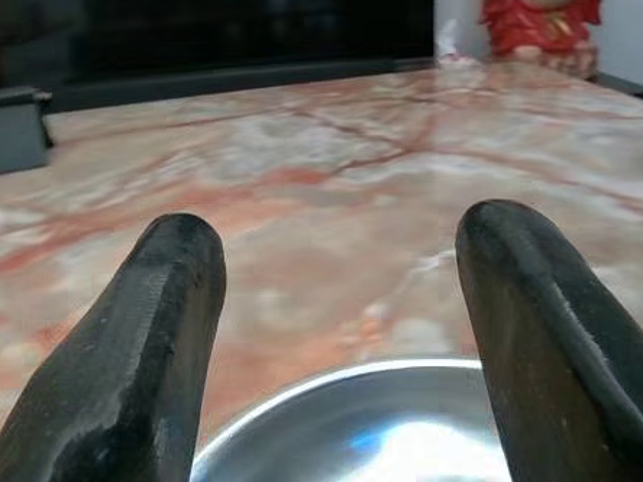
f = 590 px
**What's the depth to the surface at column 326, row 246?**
398 mm

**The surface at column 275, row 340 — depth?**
311 mm

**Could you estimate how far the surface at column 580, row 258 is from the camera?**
85 mm

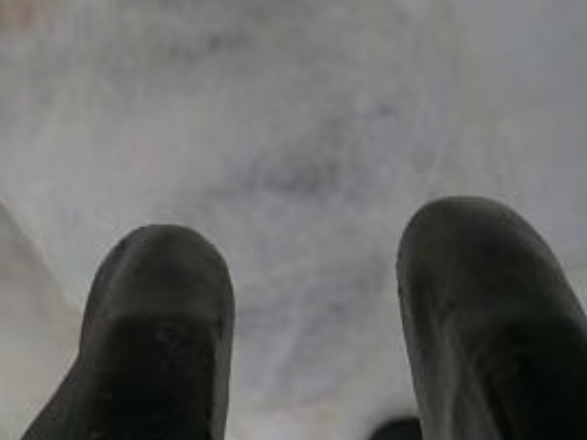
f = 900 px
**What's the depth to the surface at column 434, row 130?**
633 mm

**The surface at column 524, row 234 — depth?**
93 mm

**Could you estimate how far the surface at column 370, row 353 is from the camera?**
622 mm

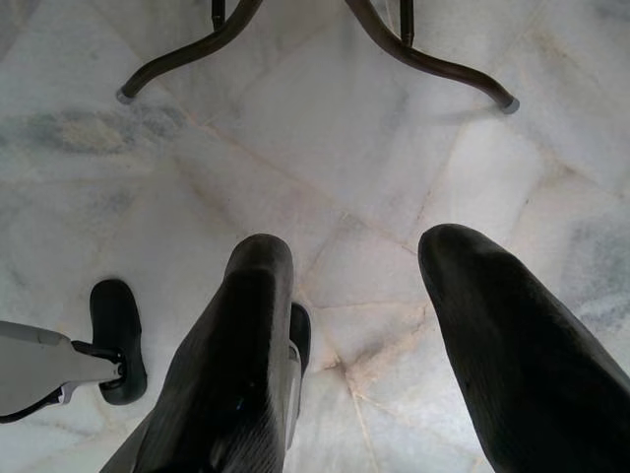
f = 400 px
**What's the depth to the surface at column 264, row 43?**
646 mm

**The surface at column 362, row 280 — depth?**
633 mm

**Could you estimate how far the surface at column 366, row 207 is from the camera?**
637 mm

